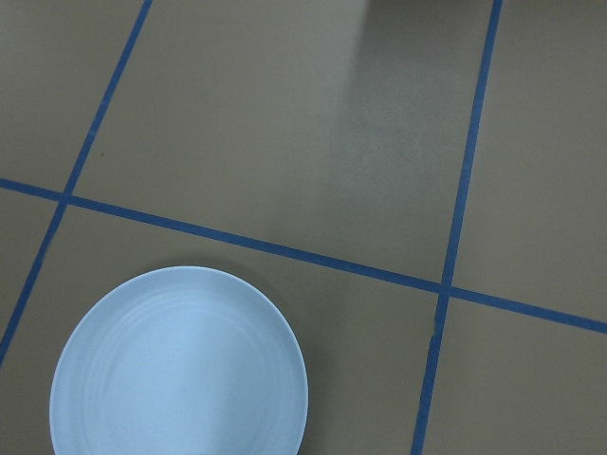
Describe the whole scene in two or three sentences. A pale, round, plate-like object lies at the lower left, partly cut off by the bottom edge of the photo. It rests on a flat grey-brown surface crossed by straight blue lines that form a grid. The rest of the surface in view is clear.
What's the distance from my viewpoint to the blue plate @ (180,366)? 414mm
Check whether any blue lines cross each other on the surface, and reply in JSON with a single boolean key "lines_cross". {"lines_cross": true}
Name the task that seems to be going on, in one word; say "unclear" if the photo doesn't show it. Unclear
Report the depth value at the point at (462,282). 430mm
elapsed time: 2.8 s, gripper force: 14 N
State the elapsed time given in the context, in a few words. 2.8 s
